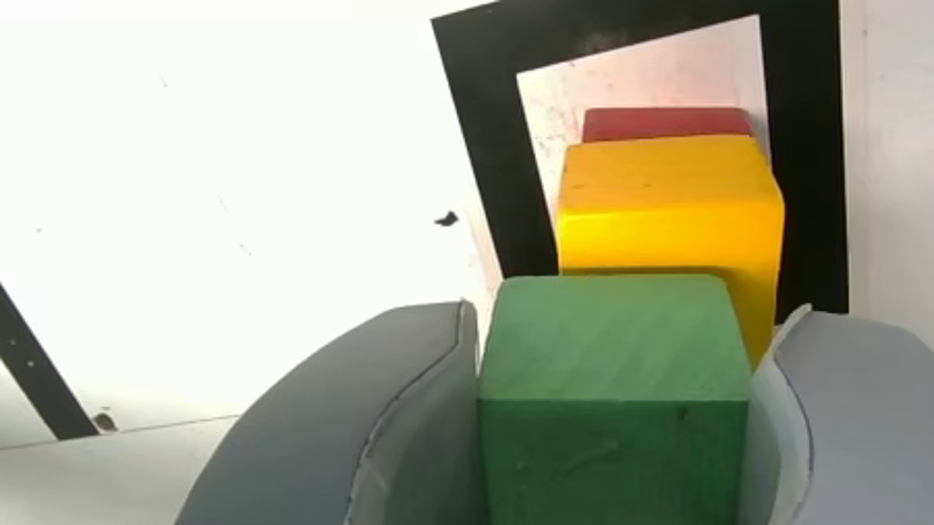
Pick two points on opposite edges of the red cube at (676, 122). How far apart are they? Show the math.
Physical span ≈ 4.3 cm
Edges: (583, 125), (751, 120)
Span in pixels = √((751 - 583)² + (125 - 120)²) = 168 px
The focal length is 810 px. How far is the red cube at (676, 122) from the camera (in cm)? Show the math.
Depth = focal length · physical span / span in pixels = 810 · 4.3 / 168 = 20.7 cm
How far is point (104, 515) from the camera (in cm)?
33.5
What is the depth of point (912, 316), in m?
0.234
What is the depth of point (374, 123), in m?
0.225
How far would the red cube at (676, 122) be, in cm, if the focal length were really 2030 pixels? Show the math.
Depth = focal length · physical span / span in pixels = 2030 · 4.3 / 168 = 52.0 cm
